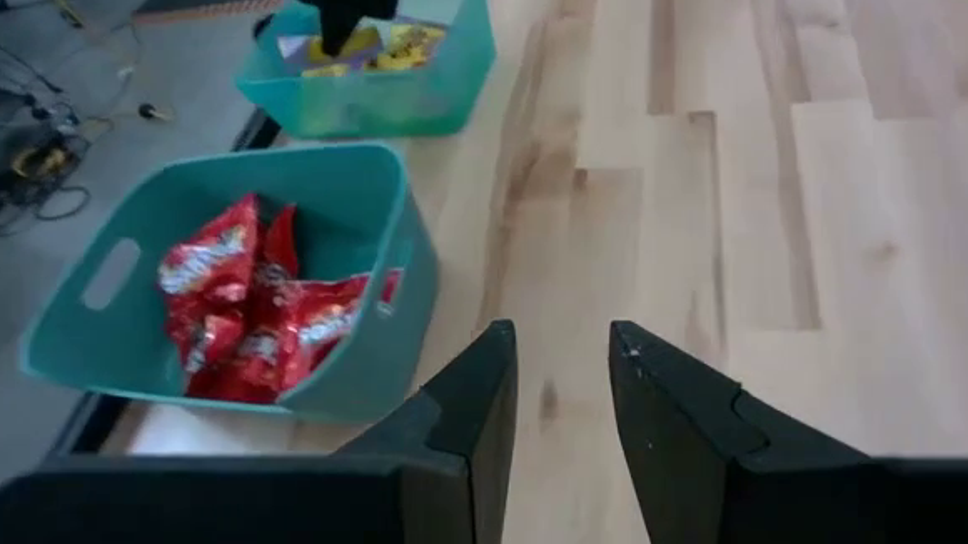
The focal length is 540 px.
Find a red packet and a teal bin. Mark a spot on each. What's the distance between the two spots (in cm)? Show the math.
Red packet: at (207, 266), depth ≈ 32.4 cm
Teal bin: at (100, 349), depth ≈ 30.9 cm
Offset across the image ≈ 7.2 cm
Depth offset = 32.4 - 30.9 = 1.5 cm
Straight-line distance = √(offset across the image² + depth offset²) = √(7.2² + 1.5²) = 7.4 cm
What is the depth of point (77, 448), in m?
0.321
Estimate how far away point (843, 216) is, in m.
0.282
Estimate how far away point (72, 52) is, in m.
3.062
